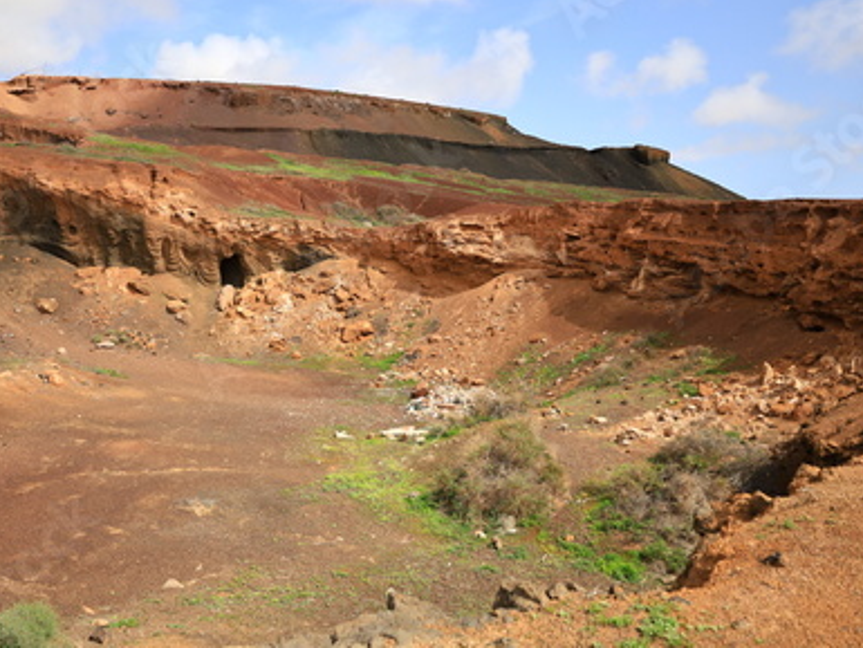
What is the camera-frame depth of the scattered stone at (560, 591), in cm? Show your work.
Edge pixels: (547, 597), (577, 585)
True span across the view ≈ 25.5 cm
Span in the image = √((577 − 547)² + (597 − 585)²) = 32 px
Focal length ≈ 740 px
Distance from the camera = focal length × true span ÷ span in the image = 740 × 25.5 ÷ 32 = 589.7 cm
